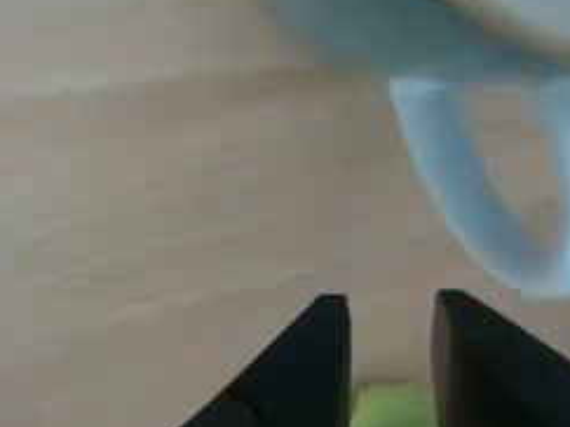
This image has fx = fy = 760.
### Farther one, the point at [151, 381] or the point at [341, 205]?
The point at [151, 381] is deeper.

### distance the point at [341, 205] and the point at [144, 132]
Straight line: 5.7 centimetres.

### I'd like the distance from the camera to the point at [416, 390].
I'd say 36.7 centimetres.

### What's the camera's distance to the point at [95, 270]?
About 20.1 centimetres.

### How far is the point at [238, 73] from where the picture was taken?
That's 20.2 centimetres.

